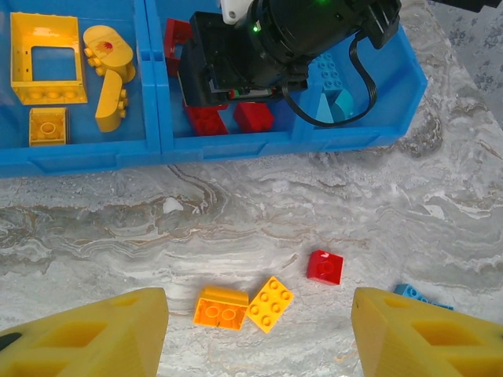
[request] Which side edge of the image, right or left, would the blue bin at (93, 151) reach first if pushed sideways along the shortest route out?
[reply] left
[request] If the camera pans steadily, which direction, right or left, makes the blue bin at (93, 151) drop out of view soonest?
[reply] right
